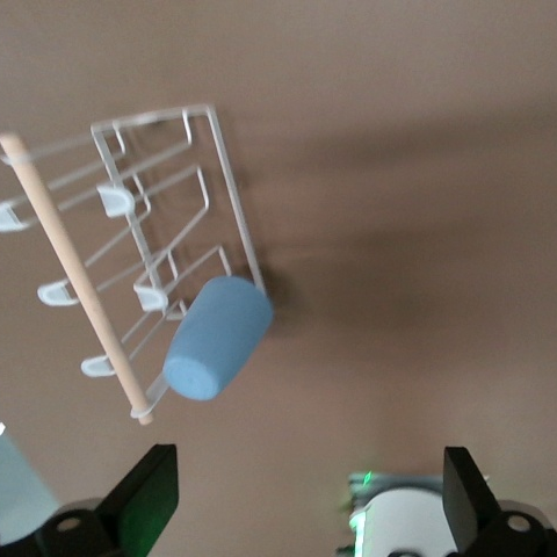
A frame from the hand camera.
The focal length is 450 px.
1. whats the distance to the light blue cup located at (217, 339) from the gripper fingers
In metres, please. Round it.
0.25 m
